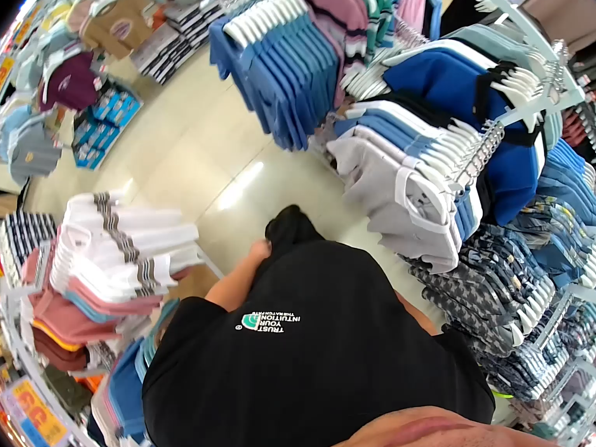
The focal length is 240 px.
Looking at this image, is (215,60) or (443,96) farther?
(215,60)

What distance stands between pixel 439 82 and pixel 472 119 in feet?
0.39

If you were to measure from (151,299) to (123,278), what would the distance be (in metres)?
0.17

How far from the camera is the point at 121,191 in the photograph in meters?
1.66

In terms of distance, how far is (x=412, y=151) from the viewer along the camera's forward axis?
459 mm

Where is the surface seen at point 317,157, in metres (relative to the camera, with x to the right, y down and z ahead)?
(0.122, -0.425, 1.497)

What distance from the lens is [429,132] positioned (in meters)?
0.46

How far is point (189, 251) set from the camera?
1202mm

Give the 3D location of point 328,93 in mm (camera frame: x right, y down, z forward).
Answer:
(91, -412, 674)

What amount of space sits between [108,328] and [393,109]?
49.74 inches

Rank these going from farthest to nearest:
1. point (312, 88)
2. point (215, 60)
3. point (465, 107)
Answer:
point (215, 60)
point (312, 88)
point (465, 107)

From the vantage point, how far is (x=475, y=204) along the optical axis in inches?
19.23

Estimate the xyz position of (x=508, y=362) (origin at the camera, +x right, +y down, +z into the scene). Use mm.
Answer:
(844, 555, 545)

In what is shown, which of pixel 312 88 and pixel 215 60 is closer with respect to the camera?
pixel 312 88

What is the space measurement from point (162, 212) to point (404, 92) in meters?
1.49

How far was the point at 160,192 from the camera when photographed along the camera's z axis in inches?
64.56

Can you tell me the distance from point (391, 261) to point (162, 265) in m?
1.24

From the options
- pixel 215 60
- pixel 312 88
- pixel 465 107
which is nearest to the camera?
pixel 465 107

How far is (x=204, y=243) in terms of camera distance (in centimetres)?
162.0

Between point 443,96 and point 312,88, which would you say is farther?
point 312,88

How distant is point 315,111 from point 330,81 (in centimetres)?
11.4

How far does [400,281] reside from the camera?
1.39 m

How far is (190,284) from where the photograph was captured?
5.398 ft
